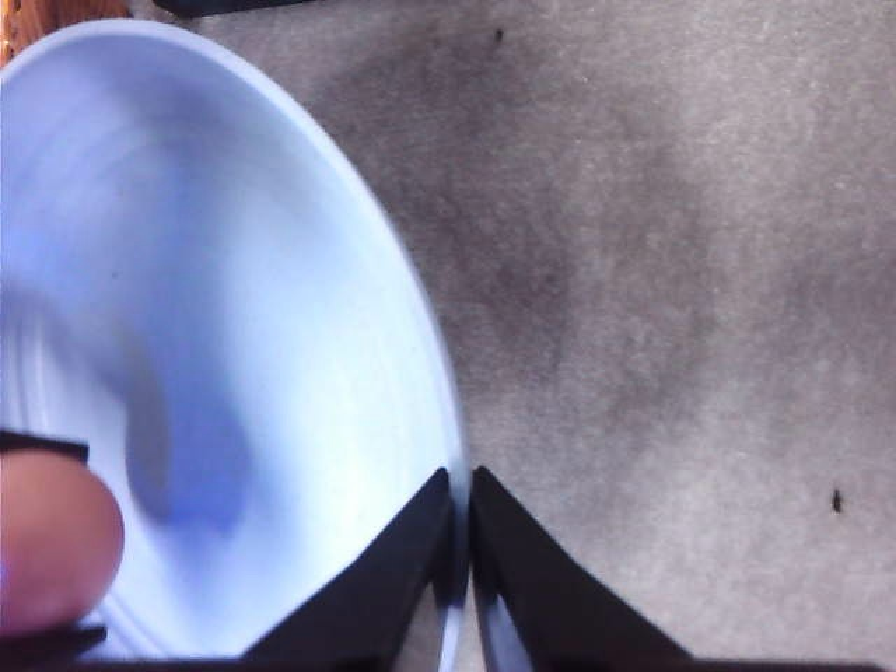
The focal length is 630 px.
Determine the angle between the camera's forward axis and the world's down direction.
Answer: 30°
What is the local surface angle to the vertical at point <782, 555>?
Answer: 90°
